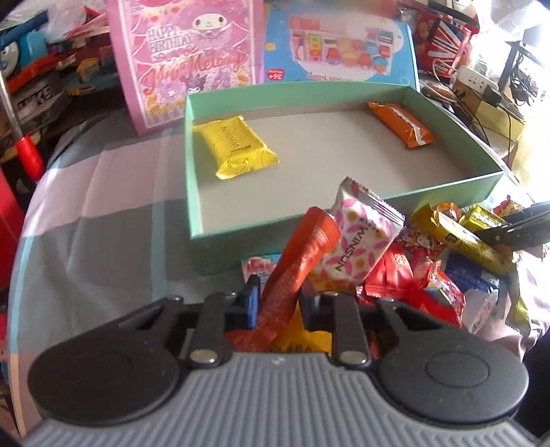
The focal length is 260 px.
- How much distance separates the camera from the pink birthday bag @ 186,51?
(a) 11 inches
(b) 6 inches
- a
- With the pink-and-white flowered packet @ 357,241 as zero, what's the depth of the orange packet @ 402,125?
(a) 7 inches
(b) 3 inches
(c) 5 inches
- a
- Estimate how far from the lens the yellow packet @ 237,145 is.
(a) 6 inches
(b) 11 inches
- b
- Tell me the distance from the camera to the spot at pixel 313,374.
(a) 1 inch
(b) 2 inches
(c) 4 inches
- b
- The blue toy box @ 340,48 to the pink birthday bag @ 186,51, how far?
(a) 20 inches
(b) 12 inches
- b
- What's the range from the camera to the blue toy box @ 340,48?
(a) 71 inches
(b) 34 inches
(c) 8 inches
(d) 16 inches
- d
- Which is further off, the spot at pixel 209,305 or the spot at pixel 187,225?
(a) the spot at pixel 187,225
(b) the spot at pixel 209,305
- a
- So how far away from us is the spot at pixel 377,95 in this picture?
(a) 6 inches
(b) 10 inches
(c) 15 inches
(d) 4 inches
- c
